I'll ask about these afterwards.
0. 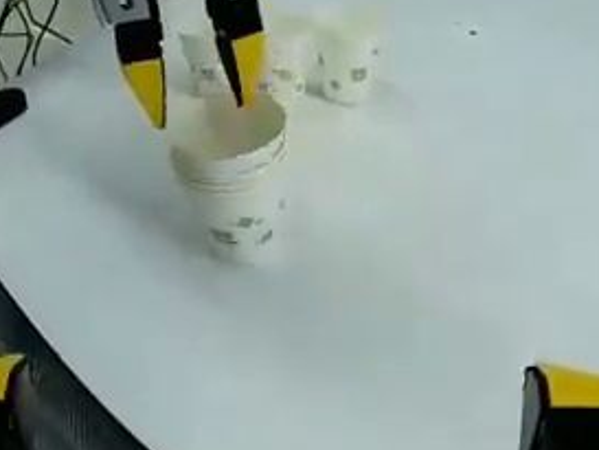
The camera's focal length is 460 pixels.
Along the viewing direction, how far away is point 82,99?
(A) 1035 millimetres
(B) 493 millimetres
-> (B)
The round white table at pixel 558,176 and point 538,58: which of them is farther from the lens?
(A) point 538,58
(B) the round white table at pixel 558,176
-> (A)
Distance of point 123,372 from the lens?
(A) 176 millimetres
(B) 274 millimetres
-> (B)
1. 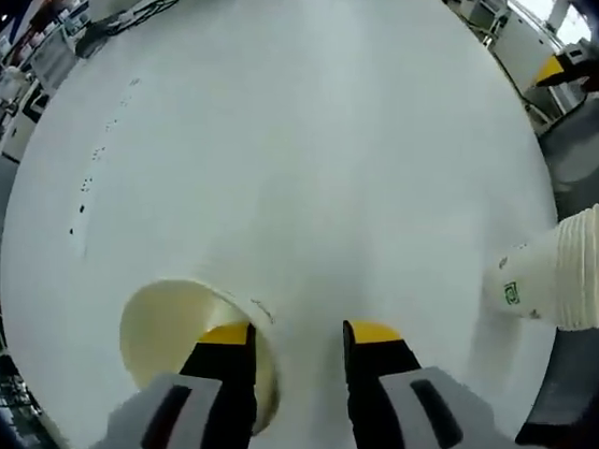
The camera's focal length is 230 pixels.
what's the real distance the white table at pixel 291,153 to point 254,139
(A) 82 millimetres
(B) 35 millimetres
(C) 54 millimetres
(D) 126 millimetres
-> (B)
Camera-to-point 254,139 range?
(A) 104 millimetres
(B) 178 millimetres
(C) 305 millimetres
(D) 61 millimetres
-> (B)
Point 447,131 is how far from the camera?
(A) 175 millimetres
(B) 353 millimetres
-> (A)
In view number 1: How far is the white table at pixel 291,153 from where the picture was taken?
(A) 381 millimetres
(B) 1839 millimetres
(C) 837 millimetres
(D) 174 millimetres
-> (D)
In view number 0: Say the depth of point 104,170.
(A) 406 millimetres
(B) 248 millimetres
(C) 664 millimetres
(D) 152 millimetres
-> (A)
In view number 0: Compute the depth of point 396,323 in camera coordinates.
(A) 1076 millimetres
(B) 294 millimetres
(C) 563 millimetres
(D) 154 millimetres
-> (B)
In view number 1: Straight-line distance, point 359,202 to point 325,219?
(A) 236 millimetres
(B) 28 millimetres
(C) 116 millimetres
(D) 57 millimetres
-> (B)
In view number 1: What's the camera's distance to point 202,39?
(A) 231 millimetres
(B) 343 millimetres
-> (A)
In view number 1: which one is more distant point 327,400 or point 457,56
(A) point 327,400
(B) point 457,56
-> (B)
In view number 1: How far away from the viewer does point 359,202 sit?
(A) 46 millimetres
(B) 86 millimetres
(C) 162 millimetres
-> (C)
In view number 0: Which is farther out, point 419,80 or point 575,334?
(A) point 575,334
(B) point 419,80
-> (B)
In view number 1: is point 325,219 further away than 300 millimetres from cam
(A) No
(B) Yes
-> (A)
